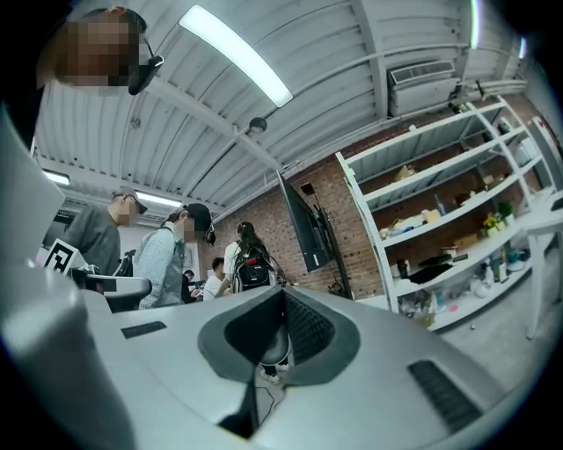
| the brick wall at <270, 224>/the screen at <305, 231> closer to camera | screen |
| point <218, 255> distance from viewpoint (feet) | 11 |
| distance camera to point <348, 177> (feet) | 4 |
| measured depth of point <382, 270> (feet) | 4 |
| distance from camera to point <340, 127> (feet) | 6 |
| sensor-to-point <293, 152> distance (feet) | 7 |
